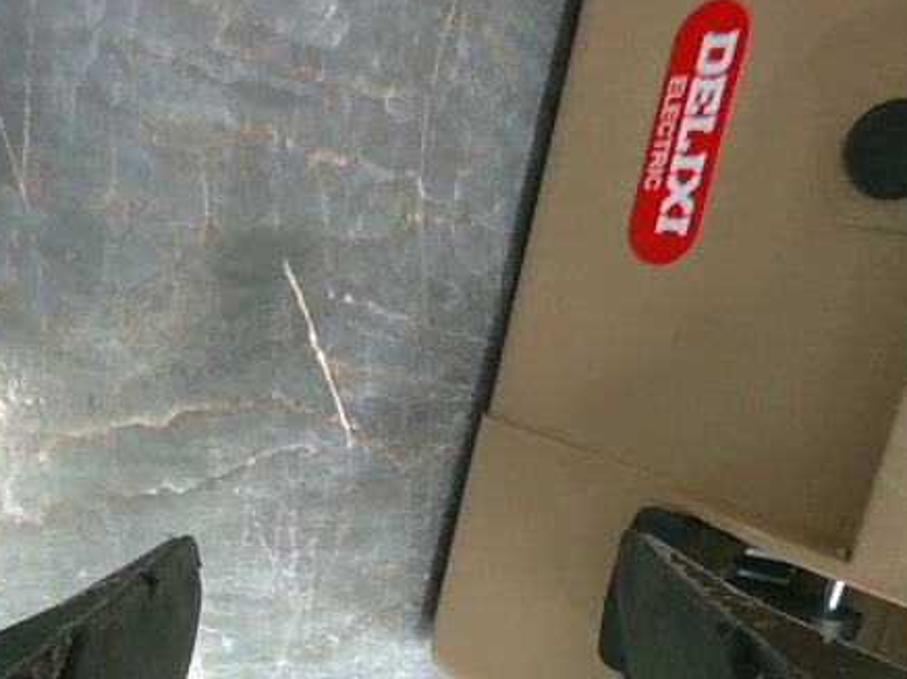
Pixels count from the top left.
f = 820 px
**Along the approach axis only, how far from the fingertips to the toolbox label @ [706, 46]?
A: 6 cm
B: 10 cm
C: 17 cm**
C

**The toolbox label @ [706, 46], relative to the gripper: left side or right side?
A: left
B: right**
B

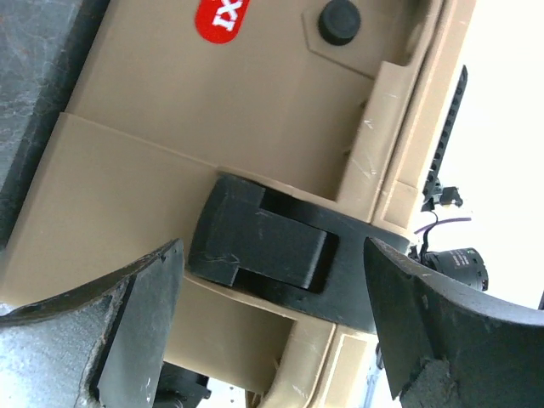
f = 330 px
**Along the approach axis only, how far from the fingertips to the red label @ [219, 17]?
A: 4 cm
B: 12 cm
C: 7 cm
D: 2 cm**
B

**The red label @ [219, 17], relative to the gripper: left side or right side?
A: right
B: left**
B

